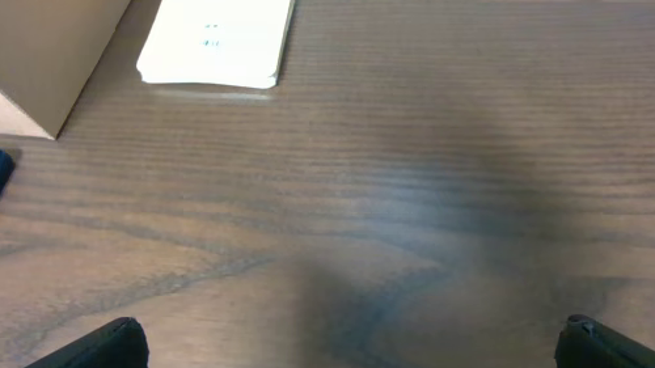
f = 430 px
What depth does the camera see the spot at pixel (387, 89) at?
It's about 236 mm away.
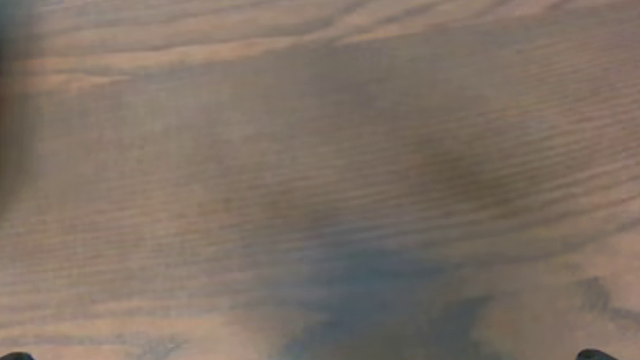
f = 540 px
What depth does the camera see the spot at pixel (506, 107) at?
It's about 329 mm away.
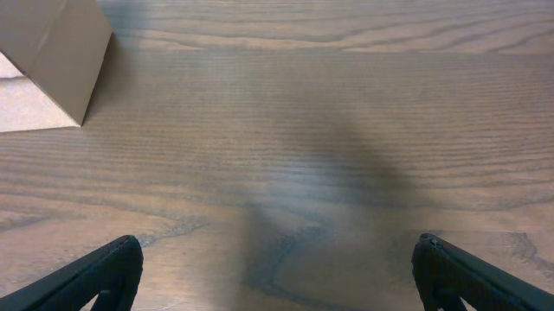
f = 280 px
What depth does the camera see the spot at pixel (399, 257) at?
It's about 179 mm away.
